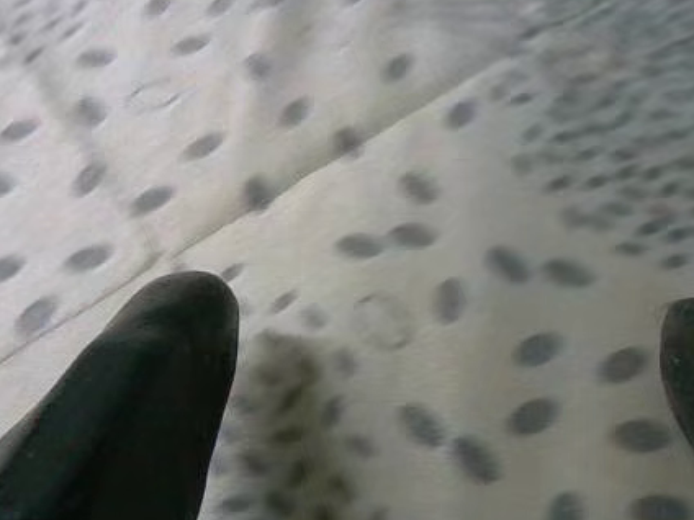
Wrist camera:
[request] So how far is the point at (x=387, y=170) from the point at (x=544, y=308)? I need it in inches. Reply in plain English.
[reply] That's roughly 1.7 in.
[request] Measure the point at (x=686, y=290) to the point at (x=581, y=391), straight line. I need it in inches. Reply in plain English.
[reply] Roughly 1.1 in.
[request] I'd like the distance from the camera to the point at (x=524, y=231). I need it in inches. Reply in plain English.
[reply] 4.9 in from the camera.
